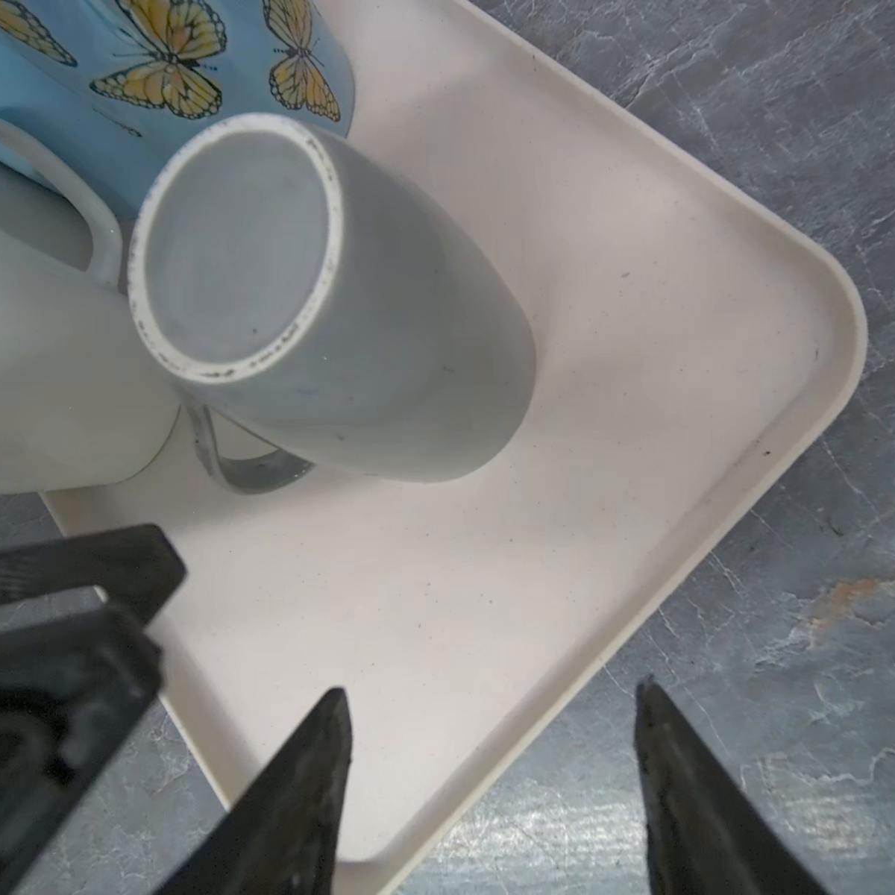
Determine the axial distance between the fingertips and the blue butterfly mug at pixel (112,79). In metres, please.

0.118 m

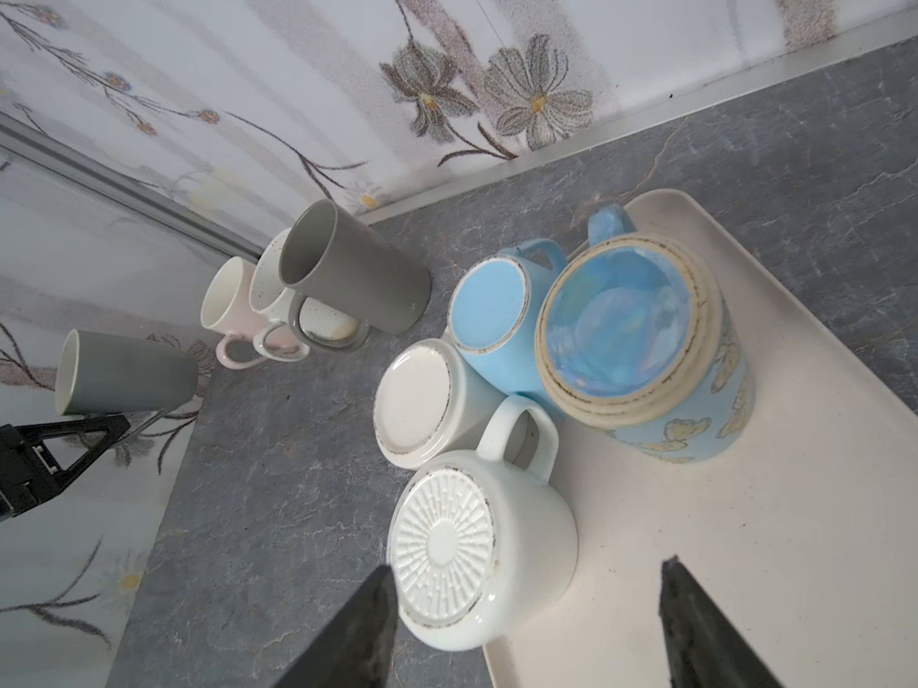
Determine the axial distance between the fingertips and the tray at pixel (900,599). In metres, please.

0.060 m

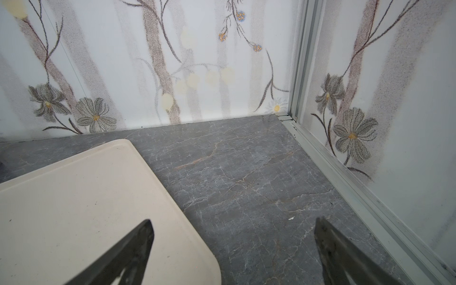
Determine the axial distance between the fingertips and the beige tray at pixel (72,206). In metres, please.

0.121 m

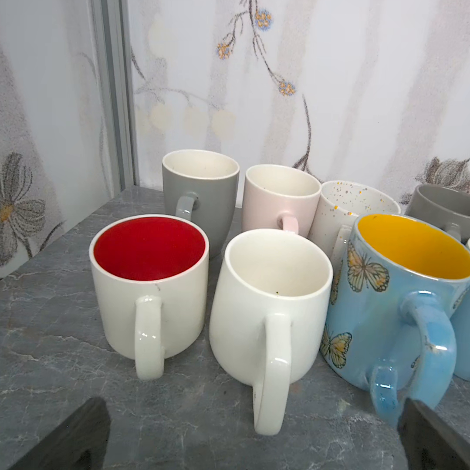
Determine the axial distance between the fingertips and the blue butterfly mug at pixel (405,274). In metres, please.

0.087 m

